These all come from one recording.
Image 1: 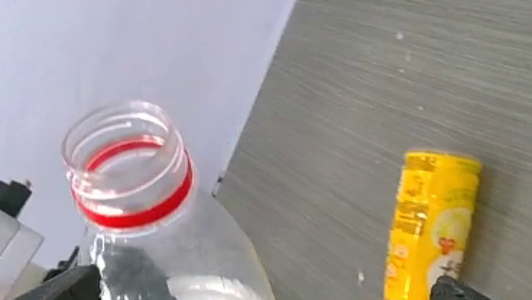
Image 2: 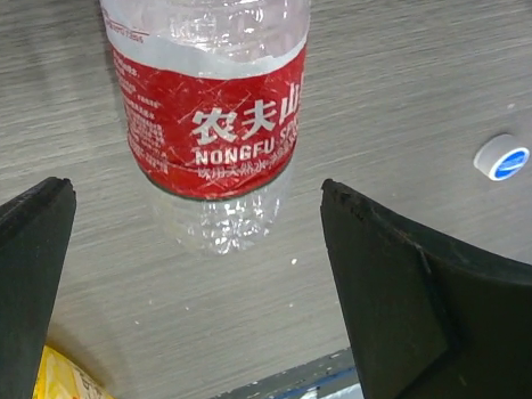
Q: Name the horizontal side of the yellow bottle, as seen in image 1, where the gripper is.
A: Left.
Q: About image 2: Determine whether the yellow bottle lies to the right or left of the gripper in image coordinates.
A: Left.
